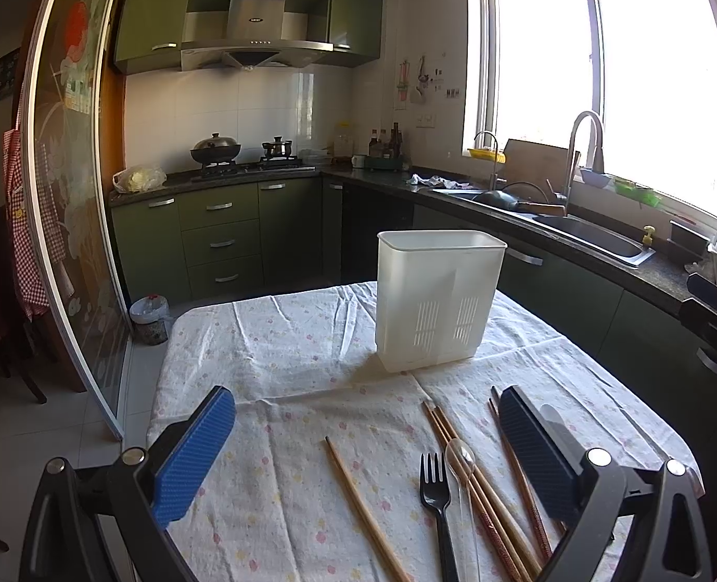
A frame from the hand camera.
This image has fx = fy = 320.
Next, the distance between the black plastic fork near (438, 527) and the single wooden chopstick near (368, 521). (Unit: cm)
Between the black plastic fork near (438, 527) and the single wooden chopstick near (368, 521), the distance is 5.7 centimetres.

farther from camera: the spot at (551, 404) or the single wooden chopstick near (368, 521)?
Measured from the camera, the farther of the spot at (551, 404) and the single wooden chopstick near (368, 521) is the spot at (551, 404).

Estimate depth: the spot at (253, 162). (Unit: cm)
The camera sees the spot at (253, 162) at a depth of 211.5 centimetres.

